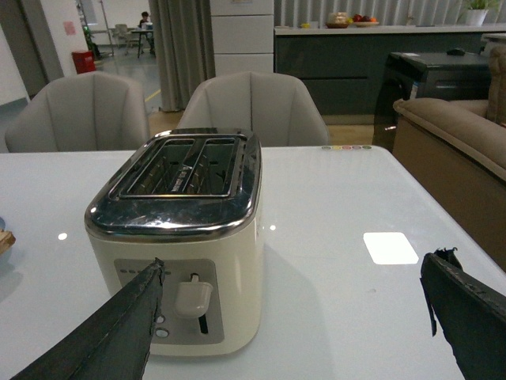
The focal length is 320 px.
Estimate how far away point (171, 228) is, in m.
0.24
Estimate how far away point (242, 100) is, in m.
1.01
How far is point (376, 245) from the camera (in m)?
0.51
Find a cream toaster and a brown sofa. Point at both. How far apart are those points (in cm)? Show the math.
Cream toaster: pixel (178, 237), depth ≈ 24.2 cm
Brown sofa: pixel (462, 138), depth ≈ 117.3 cm
Gap across the image ≈ 87.7 cm
Depth gap = 117.3 - 24.2 = 93.1 cm
Distance = √(gap across the image² + depth gap²) = √(87.7² + 93.1²) = 127.9 cm
